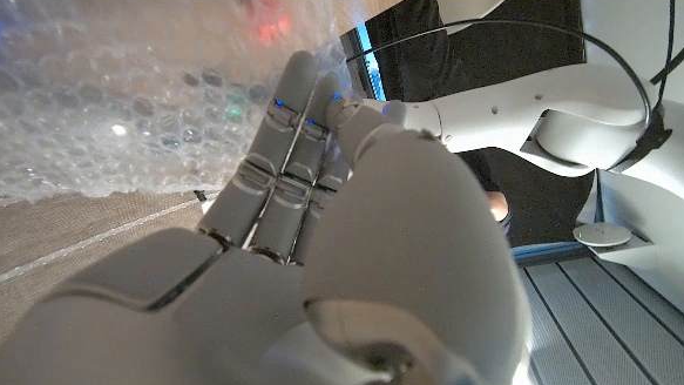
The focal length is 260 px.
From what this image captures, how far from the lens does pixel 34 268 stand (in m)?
0.448

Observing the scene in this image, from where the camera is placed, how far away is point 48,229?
478mm

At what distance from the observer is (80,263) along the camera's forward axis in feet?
1.655

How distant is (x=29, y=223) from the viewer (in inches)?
18.06

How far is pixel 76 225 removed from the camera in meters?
0.516
